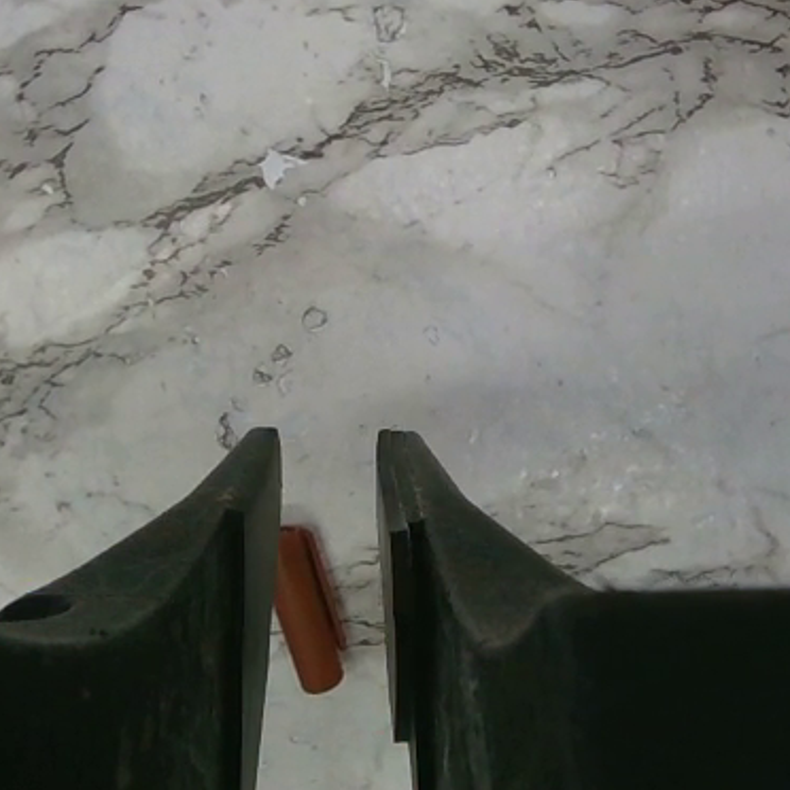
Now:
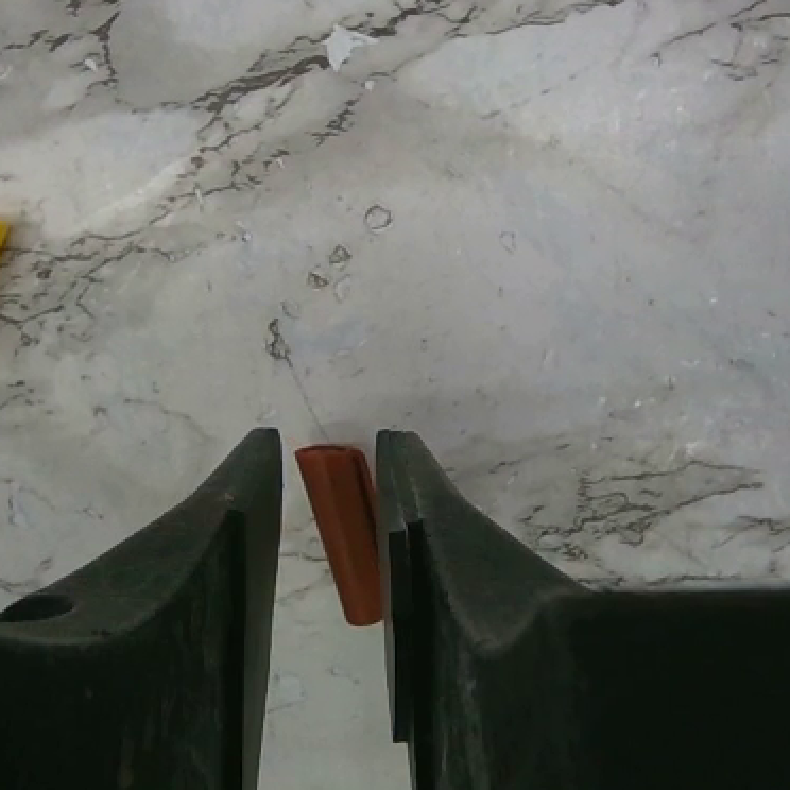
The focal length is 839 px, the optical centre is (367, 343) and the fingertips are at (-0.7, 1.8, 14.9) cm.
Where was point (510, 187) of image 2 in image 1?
[431, 287]
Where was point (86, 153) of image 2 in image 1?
[44, 269]
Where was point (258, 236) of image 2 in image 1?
[206, 339]
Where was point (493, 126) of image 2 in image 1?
[413, 233]
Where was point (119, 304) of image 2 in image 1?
[80, 406]
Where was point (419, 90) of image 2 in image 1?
[346, 204]
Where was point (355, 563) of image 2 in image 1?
[309, 634]
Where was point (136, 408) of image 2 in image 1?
[98, 501]
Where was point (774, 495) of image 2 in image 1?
[680, 549]
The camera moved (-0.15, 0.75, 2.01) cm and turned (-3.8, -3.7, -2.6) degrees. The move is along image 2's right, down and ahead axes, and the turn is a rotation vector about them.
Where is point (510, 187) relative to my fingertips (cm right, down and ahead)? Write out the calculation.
In image 1: (431, 287)
Lens distortion: small
Without the rotation = (431, 287) rotated by (3.8, 3.7, 2.6) degrees = (490, 234)
Disparity in y = 234 − 187 = 47 px
Pixels from centre = 234 − 343 = -109 px
Depth = (focal length × move down − pixels from centre × move ahead) / disparity = (839 × 0.75 − (-109) × 2.01) / 47 = (629.25 − (-219.09)) / 47 = 848.34 / 47 = 18.0 cm
Right of the camera = (x − centre x) × depth / focal length = (510 − 367) × 18.0 / 839 = 3.1 cm
Down from the camera = (y − centre y) × depth / focal length = (187 − 343) × 18.0 / 839 = -3.3 cm
Offset = (right, down, depth) − fingertips = (3.1, -3.3, 18.0) − (-0.7, 1.8, 14.9) = (3.8, -5.1, 3.1) cm
Between the fingers? no
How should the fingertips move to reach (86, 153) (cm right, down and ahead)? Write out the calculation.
In image 1: (44, 269)
Lens distortion: small
Without the rotation = (44, 269) rotated by (3.8, 3.7, 2.6) degrees = (107, 202)
Disparity in y = 202 − 153 = 49 px
Pixels from centre = 202 − 343 = -141 px
Depth = (focal length × move down − pixels from centre × move ahead) / disparity = (839 × 0.75 − (-141) × 2.01) / 49 = (629.25 − (-283.41)) / 49 = 912.66 / 49 = 18.6 cm
Right of the camera = (x − centre x) × depth / focal length = (86 − 367) × 18.6 / 839 = -6.2 cm
Down from the camera = (y − centre y) × depth / focal length = (153 − 343) × 18.6 / 839 = -4.2 cm
Offset = (right, down, depth) − fingertips = (-6.2, -4.2, 18.6) − (-0.7, 1.8, 14.9) = (-5.5, -6.0, 3.7) cm
Between the fingers? no
